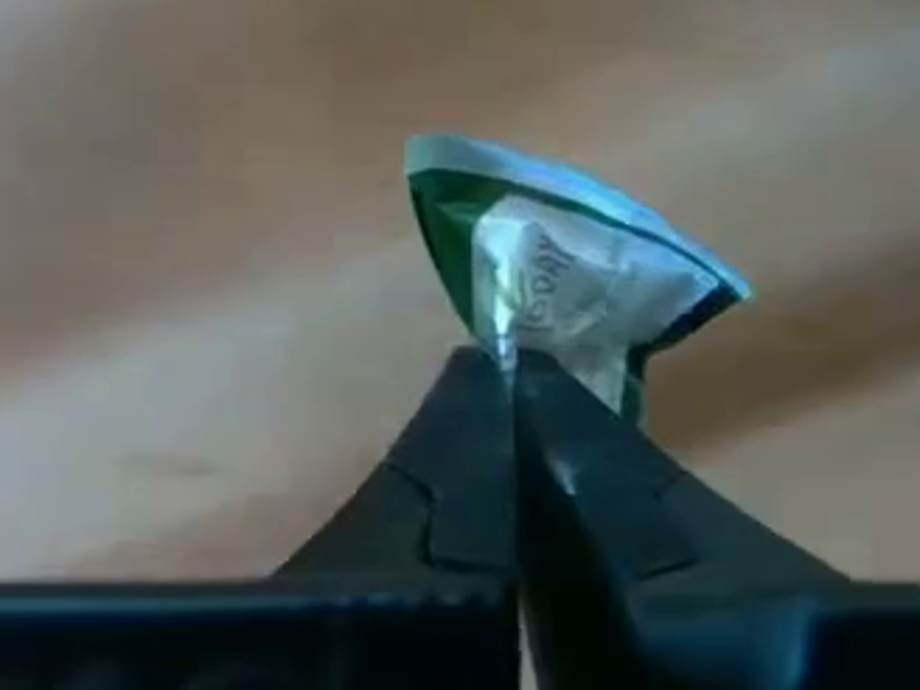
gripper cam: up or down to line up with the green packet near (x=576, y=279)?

In the wrist camera frame, the gripper points at the green packet near (x=576, y=279) by going up.

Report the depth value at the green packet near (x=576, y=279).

From where the picture was taken, the green packet near (x=576, y=279) is about 10.9 centimetres away.

